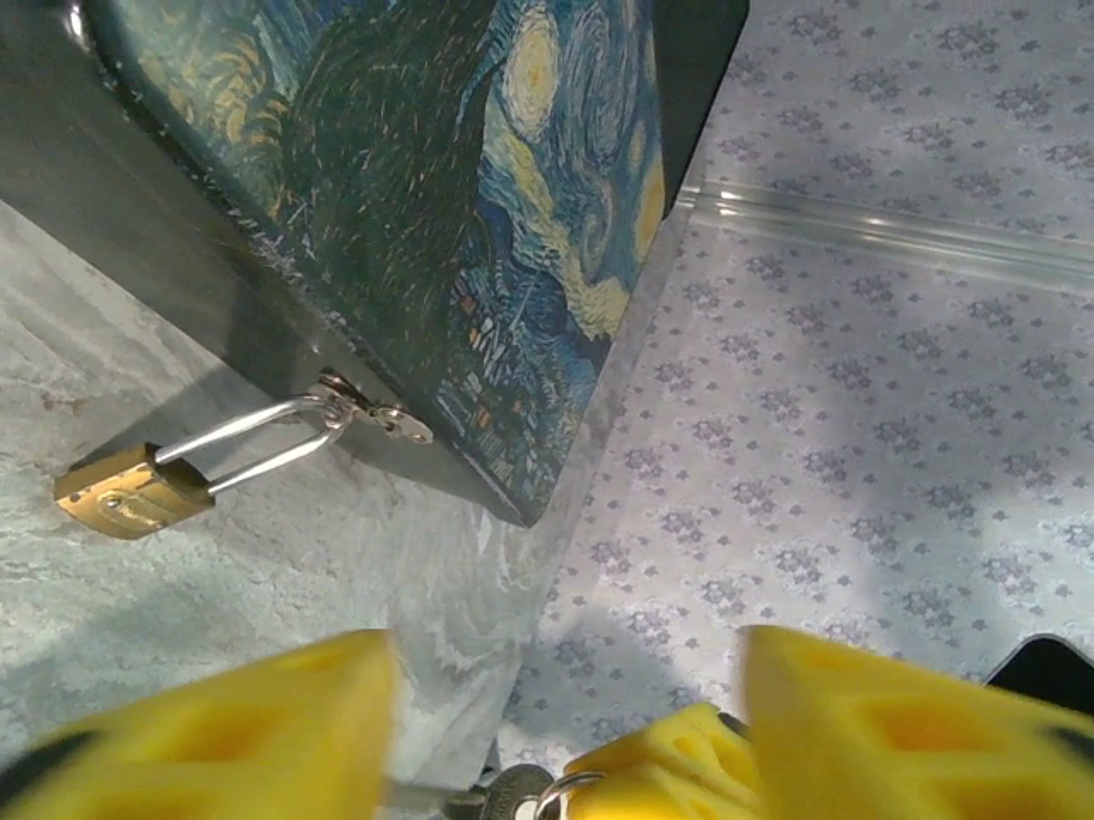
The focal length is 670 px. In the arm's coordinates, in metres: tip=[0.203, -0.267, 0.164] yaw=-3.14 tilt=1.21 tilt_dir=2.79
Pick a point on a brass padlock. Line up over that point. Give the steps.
Brass padlock: pixel (130, 489)
Going straight down, the gripper lands: left of the image
Offset right in the image ≈ 0.019 m
Offset up in the image ≈ -0.044 m
Image right, in the arm's axes = (cos(yaw), sin(yaw)) = (cos(-3.14), sin(-3.14)) = (-1.000, -0.002)
Image up, in the arm's axes = (-sin(yaw), cos(yaw)) = (0.002, -1.000)
Move = offset right · image right + offset up · image up = 0.019 · (-1.000, -0.002) + (-0.044) · (0.002, -1.000) = (-0.019, 0.044) m
New position = tip + move = (0.203, -0.267) + (-0.019, 0.044) = (0.184, -0.223) m
Length of the move = √((-0.019)² + 0.044²) = 0.048 m
Lined up before moving (within 0.02 m)? 0.048 ≥ 0.02, so no
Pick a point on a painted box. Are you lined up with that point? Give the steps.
Painted box: pixel (462, 205)
Going straight down, the gripper lands: left of the image
Offset right in the image ≈ 0.090 m
Offset up in the image ≈ 0.013 m
Image right, in the arm's axes = (cos(yaw), sin(yaw)) = (cos(-3.14), sin(-3.14)) = (-1.000, -0.002)
Image up, in the arm's axes = (-sin(yaw), cos(yaw)) = (0.002, -1.000)
Move = offset right · image right + offset up · image up = 0.090 · (-1.000, -0.002) + 0.013 · (0.002, -1.000) = (-0.090, -0.013) m
New position = tip + move = (0.203, -0.267) + (-0.090, -0.013) = (0.113, -0.280) m
Length of the move = √((-0.090)² + (-0.013)²) = 0.091 m
Lined up (within 0.02 m)? 0.091 ≥ 0.02, so no
